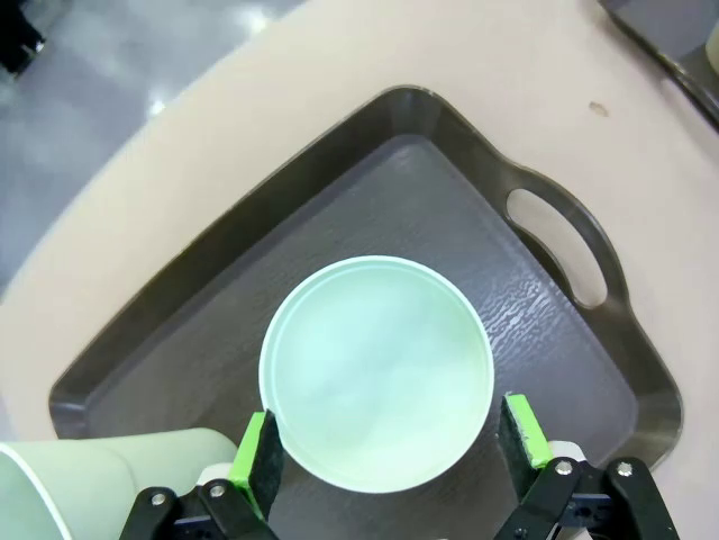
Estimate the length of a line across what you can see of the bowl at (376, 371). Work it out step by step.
Actual span ≈ 11.3 cm
Edges: (324, 268), (430, 480)
Span in pixels = √((430 − 324)² + (480 − 268)²) = 237 px
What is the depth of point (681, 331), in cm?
20.6
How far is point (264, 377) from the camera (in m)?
0.194
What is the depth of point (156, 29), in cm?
146.7
